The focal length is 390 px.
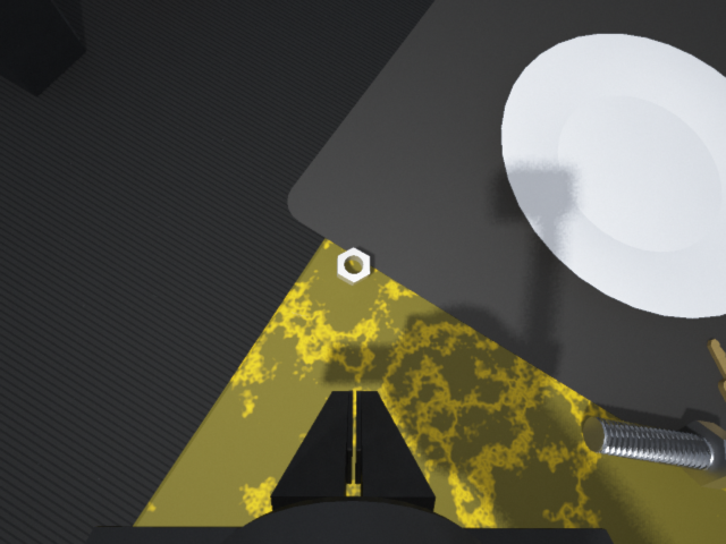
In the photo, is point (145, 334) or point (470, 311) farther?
point (145, 334)

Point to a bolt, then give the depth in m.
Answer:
(664, 447), 0.215 m

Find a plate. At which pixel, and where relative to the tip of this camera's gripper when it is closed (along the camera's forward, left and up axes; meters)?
(625, 169), offset (0.152, -0.199, 0.124)

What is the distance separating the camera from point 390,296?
0.25 m

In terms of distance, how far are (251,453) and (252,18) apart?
5.462 feet

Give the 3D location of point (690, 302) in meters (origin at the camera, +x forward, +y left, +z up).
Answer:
(0.253, -0.214, -0.020)

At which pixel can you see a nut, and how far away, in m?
[357,257], 0.243 m

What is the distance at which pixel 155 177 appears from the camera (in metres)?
1.24

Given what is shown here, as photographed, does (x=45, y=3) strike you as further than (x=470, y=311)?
Yes

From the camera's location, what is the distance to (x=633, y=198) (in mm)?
282

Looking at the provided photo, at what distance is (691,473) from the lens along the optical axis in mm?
227

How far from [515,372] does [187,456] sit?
197 mm

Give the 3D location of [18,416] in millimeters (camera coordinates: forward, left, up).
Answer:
(1022, 911, -383)

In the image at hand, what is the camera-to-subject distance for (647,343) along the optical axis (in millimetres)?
257

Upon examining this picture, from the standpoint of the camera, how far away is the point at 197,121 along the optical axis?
4.305 feet

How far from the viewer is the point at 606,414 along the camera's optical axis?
0.793 feet

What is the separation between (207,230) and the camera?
1.21m

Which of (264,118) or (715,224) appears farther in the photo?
(264,118)

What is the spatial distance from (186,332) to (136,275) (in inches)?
9.15

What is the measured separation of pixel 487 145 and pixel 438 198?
0.06m
